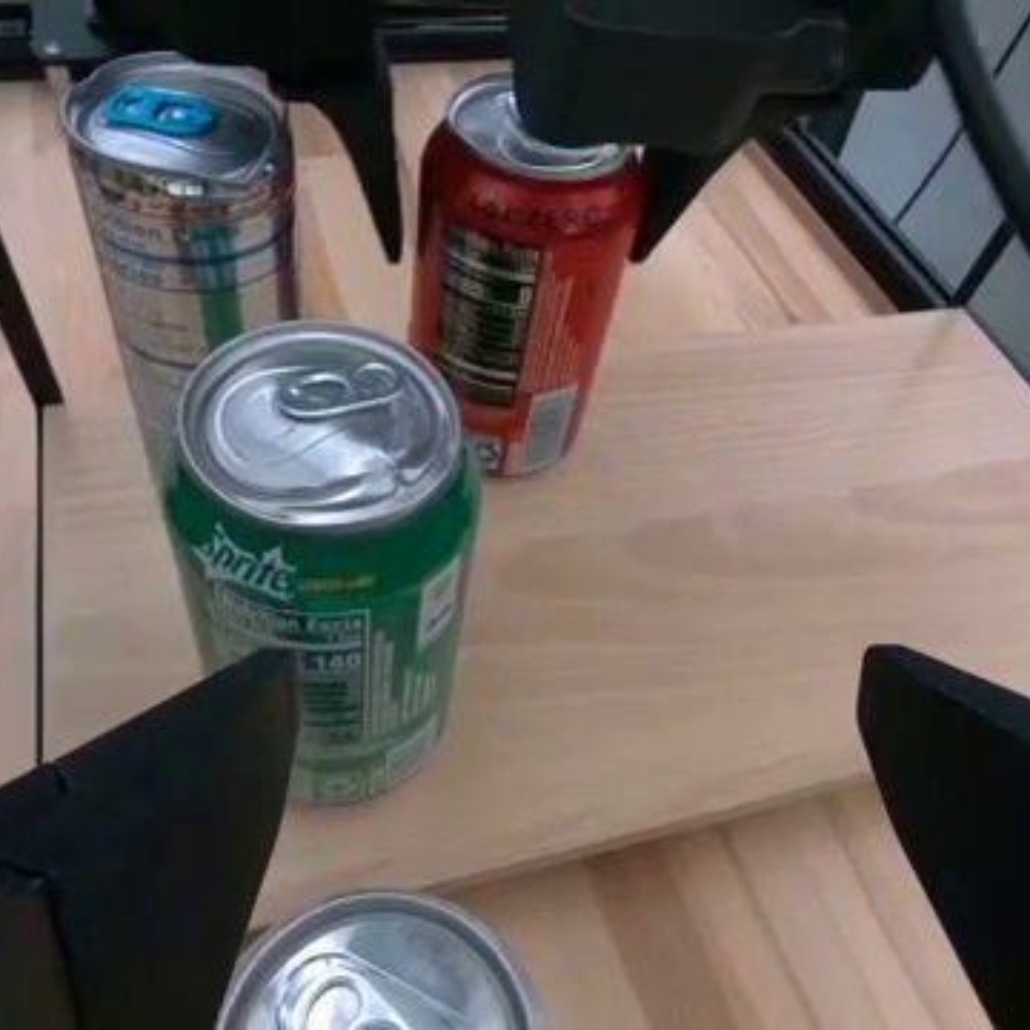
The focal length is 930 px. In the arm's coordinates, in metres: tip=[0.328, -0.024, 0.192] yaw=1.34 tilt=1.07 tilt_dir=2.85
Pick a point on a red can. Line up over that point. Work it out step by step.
Red can: pixel (525, 273)
Spot straight below the gripper: (509, 918)
Offset right in the picture: about 0.002 m
Offset up in the picture: about 0.165 m
Picture right, in the arm's axes = (cos(yaw), sin(yaw)) = (cos(1.34), sin(1.34)) = (0.229, 0.973)
Picture up, in the arm's axes = (-sin(yaw), cos(yaw)) = (-0.973, 0.229)
Move = offset right * picture right + offset up * picture up = 0.002 * (0.229, 0.973) + 0.165 * (-0.973, 0.229) = (-0.160, 0.040) m
Target = tip + move = (0.328, -0.024) + (-0.160, 0.040) = (0.168, 0.016) m
Distance to move = sqrt((-0.160)^2 + 0.040^2) = 0.165 m
Lined up before moving (within 0.02 m)? 0.165 >= 0.02, so no
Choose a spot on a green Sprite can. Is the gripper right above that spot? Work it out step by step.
Green Sprite can: pixel (321, 573)
Spot straight below the gripper: (509, 918)
Offset right in the picture: about -0.039 m
Offset up in the picture: about 0.046 m
Picture right, in the arm's axes = (cos(yaw), sin(yaw)) = (cos(1.34), sin(1.34)) = (0.229, 0.973)
Picture up, in the arm's axes = (-sin(yaw), cos(yaw)) = (-0.973, 0.229)
Move = offset right * picture right + offset up * picture up = -0.039 * (0.229, 0.973) + 0.046 * (-0.973, 0.229) = (-0.054, -0.027) m
Target = tip + move = (0.328, -0.024) + (-0.054, -0.027) = (0.274, -0.051) m
Distance to move = sqrt((-0.054)^2 + (-0.027)^2) = 0.060 m
Lined up (within 0.02 m)? 0.060 >= 0.02, so no
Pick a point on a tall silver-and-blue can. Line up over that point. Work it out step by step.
Tall silver-and-blue can: pixel (190, 244)
Spot straight below the gripper: (509, 918)
Offset right in the picture: about -0.081 m
Offset up in the picture: about 0.137 m
Picture right, in the arm's axes = (cos(yaw), sin(yaw)) = (cos(1.34), sin(1.34)) = (0.229, 0.973)
Picture up, in the arm's axes = (-sin(yaw), cos(yaw)) = (-0.973, 0.229)
Move = offset right * picture right + offset up * picture up = -0.081 * (0.229, 0.973) + 0.137 * (-0.973, 0.229) = (-0.152, -0.047) m
Target = tip + move = (0.328, -0.024) + (-0.152, -0.047) = (0.176, -0.071) m
Distance to move = sqrt((-0.152)^2 + (-0.047)^2) = 0.159 m
Lined up before moving (within 0.02 m)? 0.159 >= 0.02, so no
